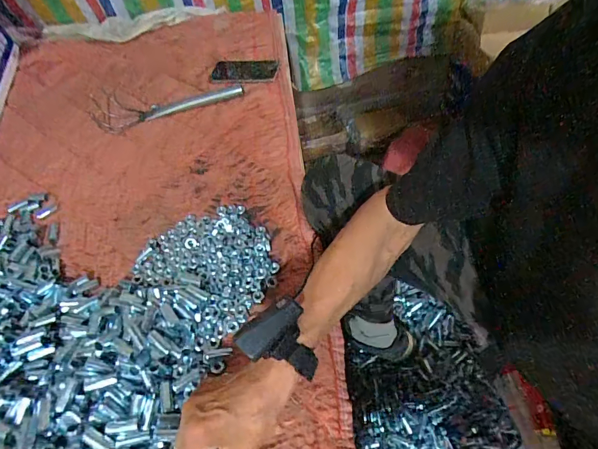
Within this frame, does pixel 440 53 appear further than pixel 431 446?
Yes

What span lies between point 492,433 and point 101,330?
2.323 feet

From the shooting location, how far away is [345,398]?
0.45 meters

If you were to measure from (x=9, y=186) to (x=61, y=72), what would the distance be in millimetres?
393

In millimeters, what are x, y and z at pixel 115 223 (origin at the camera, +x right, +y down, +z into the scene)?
(-303, -1, 637)

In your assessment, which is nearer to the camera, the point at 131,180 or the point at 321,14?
the point at 131,180

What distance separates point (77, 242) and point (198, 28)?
632 mm

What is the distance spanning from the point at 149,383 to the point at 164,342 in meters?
0.05

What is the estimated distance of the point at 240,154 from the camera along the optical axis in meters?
0.71

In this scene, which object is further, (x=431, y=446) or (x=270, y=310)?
(x=431, y=446)

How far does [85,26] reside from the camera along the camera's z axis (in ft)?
2.99

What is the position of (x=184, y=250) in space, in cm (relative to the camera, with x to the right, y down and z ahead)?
(-17.1, 3.9, 57.2)

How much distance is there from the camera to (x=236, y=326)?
497 millimetres

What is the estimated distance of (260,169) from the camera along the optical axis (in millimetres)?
689

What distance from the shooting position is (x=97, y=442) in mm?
393

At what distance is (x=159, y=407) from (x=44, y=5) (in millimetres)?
924

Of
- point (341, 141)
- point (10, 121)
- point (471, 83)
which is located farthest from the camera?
point (341, 141)

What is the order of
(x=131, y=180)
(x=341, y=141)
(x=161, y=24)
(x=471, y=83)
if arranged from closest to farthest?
(x=131, y=180)
(x=161, y=24)
(x=471, y=83)
(x=341, y=141)

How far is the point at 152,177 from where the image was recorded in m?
0.69

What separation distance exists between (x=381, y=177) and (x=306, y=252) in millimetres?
156

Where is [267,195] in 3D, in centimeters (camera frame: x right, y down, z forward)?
(-5.2, -4.9, 64.7)

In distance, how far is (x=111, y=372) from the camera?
44.0 cm

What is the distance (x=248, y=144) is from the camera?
73.4cm
